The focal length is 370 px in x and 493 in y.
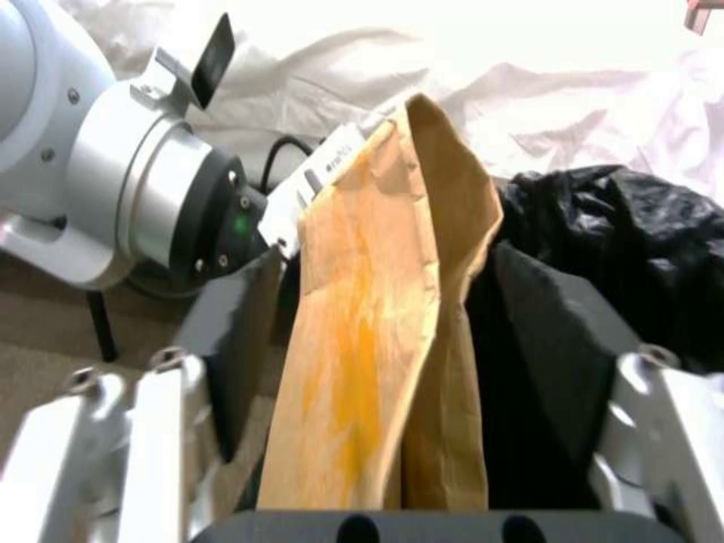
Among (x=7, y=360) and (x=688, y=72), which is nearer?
(x=688, y=72)

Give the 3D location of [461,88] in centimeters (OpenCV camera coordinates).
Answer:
(12.2, -17.3, 45.5)

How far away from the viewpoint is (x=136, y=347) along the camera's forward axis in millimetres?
774

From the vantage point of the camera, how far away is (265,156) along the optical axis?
538 millimetres

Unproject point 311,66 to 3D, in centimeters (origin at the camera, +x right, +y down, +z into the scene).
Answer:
(-6.7, -20.0, 47.0)

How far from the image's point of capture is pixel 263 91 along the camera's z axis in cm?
49.9

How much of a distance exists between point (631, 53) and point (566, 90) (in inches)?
3.31

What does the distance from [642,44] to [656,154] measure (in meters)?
0.103

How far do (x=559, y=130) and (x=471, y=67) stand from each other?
0.414 feet

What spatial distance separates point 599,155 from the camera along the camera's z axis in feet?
1.505

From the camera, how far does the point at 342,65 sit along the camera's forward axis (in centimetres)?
46.6

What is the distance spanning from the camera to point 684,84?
0.445 metres

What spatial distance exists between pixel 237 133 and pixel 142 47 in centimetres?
14.9

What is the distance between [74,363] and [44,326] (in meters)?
0.113

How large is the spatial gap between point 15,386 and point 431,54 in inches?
34.37

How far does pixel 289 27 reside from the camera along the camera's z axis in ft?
1.495

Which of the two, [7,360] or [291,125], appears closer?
[291,125]

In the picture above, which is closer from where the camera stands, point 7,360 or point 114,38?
point 114,38

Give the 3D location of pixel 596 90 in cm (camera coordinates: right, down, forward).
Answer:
(28.6, -16.8, 44.6)

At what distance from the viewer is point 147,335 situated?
786 millimetres

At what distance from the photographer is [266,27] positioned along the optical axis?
1.507ft
